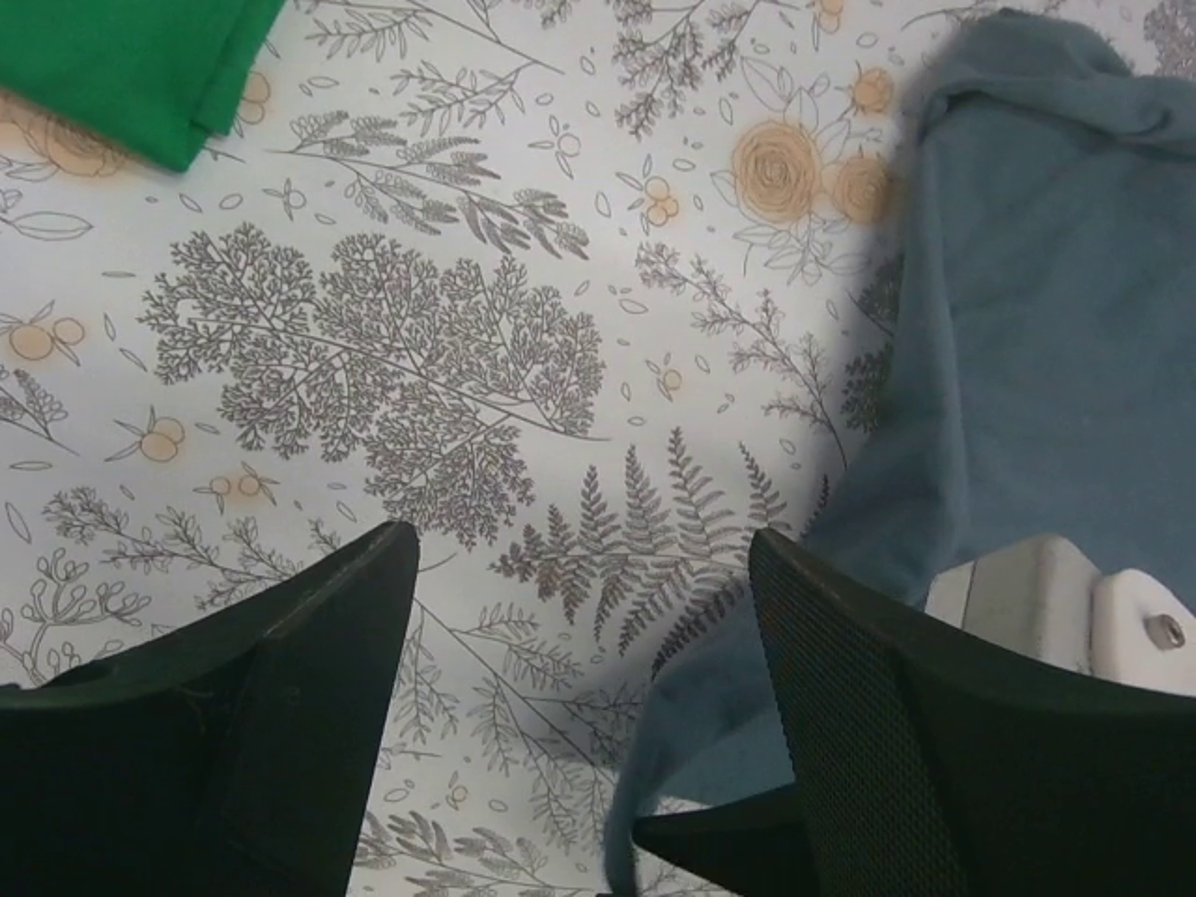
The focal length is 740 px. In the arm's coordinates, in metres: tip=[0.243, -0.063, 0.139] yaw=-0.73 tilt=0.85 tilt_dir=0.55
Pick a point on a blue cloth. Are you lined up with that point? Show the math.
Blue cloth: at (1039, 393)
Spot straight below the gripper: (474, 480)
Error right in the image ~ 0.244 m
Error up in the image ~ 0.033 m
Image right, in the arm's axes = (cos(yaw), sin(yaw)) = (cos(-0.73), sin(-0.73)) = (0.745, -0.667)
Image up, in the arm's axes = (-sin(yaw), cos(yaw)) = (0.667, 0.745)
Move = error right * image right + error up * image up = 0.244 * (0.745, -0.667) + 0.033 * (0.667, 0.745) = (0.204, -0.138) m
Target = tip + move = (0.243, -0.063) + (0.204, -0.138) = (0.447, -0.201) m
Distance to move = sqrt(0.204**2 + (-0.138)**2) = 0.246 m
Lined up (within 0.02 m)? 0.246 >= 0.02, so no
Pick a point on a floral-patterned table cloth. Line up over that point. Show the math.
Floral-patterned table cloth: at (526, 279)
Spot straight below the gripper: (474, 480)
Error right in the image ~ 0.019 m
Error up in the image ~ 0.072 m
Image right, in the arm's axes = (cos(yaw), sin(yaw)) = (cos(-0.73), sin(-0.73)) = (0.745, -0.667)
Image up, in the arm's axes = (-sin(yaw), cos(yaw)) = (0.667, 0.745)
Move = error right * image right + error up * image up = 0.019 * (0.745, -0.667) + 0.072 * (0.667, 0.745) = (0.062, 0.041) m
Target = tip + move = (0.243, -0.063) + (0.062, 0.041) = (0.305, -0.022) m
Distance to move = sqrt(0.062**2 + 0.041**2) = 0.074 m
Lined up to begin with (within 0.02 m)? 0.074 >= 0.02, so no
